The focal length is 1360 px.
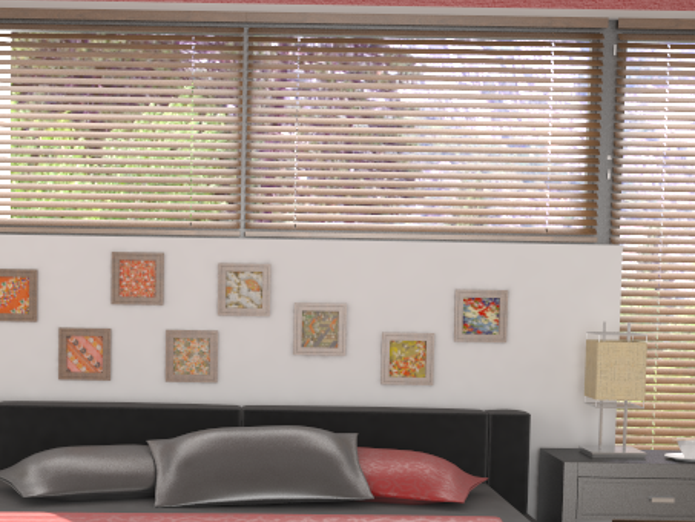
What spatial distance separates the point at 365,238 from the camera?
18.2ft

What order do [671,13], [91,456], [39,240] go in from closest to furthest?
[91,456] < [39,240] < [671,13]

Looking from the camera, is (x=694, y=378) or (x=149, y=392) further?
(x=694, y=378)

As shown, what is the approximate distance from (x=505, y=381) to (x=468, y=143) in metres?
0.97

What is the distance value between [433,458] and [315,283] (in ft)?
3.00

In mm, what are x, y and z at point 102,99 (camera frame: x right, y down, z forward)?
(-981, -645, 5449)

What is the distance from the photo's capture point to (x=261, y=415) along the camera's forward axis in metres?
5.02

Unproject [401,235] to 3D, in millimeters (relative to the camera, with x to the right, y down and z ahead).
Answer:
(212, -98, 5515)

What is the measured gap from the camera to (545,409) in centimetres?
529

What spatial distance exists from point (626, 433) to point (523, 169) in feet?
3.76

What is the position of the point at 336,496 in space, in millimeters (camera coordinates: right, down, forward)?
(-34, 764, 4383)

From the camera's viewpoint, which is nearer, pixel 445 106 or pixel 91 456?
pixel 91 456

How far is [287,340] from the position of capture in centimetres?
522

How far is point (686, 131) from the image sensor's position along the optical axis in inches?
224

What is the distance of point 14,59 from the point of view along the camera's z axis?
548 cm

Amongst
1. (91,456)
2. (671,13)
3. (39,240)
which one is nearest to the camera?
(91,456)

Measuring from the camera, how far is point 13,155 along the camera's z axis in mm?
5479

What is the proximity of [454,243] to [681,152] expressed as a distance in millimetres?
1053

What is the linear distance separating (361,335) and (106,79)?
4.77ft

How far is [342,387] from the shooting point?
17.2 ft

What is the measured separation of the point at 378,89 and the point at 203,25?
0.75m

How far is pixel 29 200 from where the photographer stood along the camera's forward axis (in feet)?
18.0
